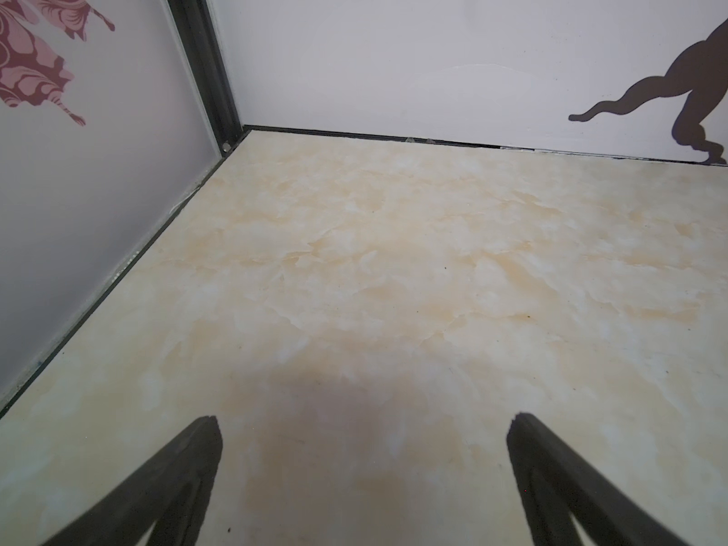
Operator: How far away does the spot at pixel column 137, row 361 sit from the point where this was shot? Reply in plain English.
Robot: Roughly 195 millimeters.
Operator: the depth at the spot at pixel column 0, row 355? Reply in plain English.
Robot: Estimated at 220 millimeters.
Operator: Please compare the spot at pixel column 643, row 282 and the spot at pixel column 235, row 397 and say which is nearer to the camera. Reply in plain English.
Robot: The spot at pixel column 235, row 397 sits closer.
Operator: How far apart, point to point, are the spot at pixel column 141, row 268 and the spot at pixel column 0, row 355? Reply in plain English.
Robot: Around 106 millimeters.
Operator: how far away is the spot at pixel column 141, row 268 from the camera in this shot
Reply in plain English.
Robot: Its depth is about 245 millimeters.
